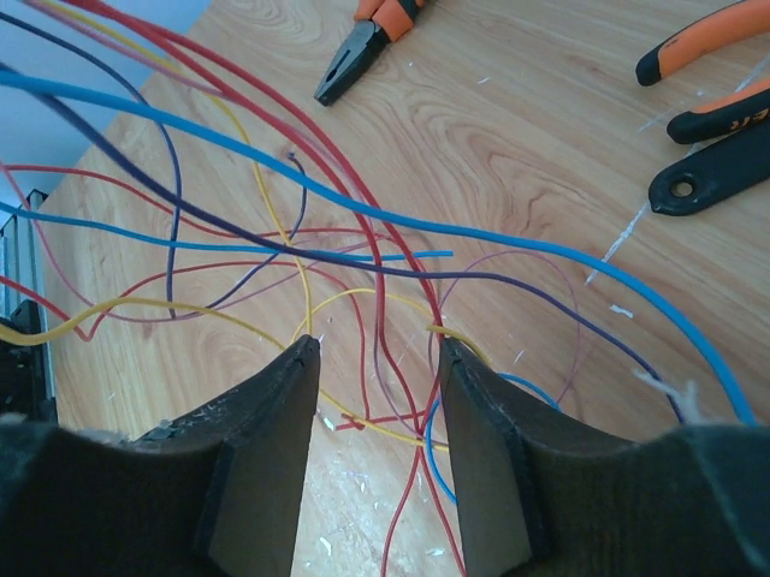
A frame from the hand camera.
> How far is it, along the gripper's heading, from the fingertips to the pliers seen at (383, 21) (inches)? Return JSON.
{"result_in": 11}
